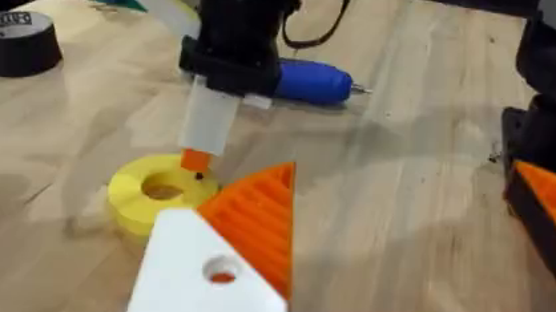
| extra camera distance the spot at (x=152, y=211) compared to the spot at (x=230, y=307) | 26 cm. |
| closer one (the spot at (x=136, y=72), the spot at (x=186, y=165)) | The spot at (x=186, y=165). |
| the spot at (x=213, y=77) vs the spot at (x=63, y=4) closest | The spot at (x=213, y=77). |
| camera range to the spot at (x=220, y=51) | 30 cm. |
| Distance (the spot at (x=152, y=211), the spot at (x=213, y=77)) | 13 cm. |
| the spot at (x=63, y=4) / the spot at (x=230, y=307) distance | 76 cm. |
